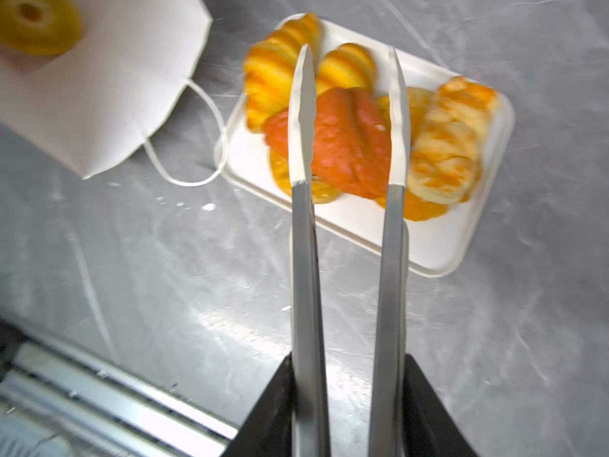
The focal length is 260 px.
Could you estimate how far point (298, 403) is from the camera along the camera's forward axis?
82mm

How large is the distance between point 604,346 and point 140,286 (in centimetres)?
51.6

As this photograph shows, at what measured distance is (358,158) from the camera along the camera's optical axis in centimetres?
22.2

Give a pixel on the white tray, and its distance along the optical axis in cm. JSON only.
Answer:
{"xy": [421, 243], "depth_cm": 27.6}

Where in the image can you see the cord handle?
(195,183)

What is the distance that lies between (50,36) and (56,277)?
27.3 cm

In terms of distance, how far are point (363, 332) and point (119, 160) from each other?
1.111 feet

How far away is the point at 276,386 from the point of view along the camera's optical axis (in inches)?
3.14

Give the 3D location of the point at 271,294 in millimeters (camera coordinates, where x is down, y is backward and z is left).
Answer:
(70, -309, 34)

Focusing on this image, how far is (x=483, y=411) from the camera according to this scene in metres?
0.249

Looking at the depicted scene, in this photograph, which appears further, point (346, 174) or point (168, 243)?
point (168, 243)

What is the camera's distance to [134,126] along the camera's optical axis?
35.3 centimetres

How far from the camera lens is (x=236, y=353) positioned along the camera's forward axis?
1.016 feet

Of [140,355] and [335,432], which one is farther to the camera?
[140,355]

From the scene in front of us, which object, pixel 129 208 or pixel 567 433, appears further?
pixel 129 208

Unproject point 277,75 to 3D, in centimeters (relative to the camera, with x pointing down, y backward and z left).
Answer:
(-15.3, -28.0, 2.6)

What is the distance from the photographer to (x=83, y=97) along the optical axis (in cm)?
37.2

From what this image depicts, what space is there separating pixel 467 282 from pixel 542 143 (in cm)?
17.8

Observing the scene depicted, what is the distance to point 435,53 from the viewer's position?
0.977ft

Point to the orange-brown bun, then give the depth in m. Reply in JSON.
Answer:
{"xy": [340, 143], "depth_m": 0.222}
